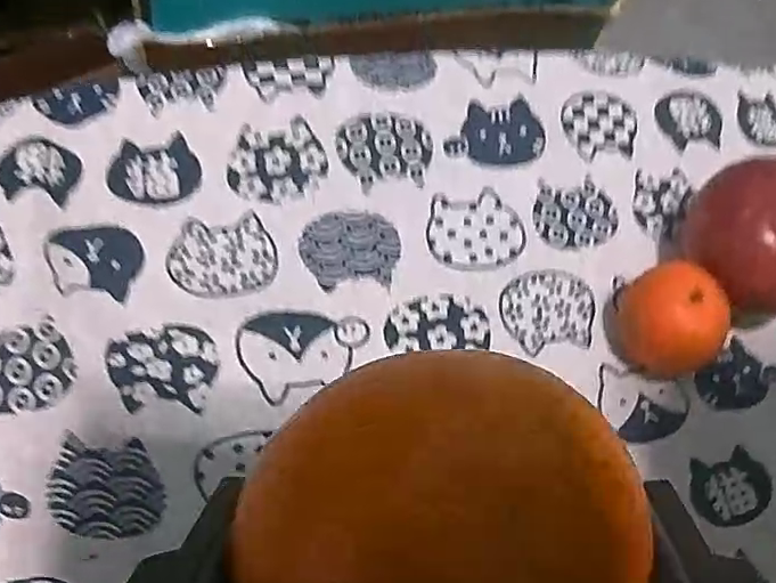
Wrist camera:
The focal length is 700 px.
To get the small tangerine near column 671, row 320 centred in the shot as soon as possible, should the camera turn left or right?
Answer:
right
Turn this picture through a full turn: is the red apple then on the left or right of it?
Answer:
right
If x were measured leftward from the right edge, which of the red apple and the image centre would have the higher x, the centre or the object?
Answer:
the centre
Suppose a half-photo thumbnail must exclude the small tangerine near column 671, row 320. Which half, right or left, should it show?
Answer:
left
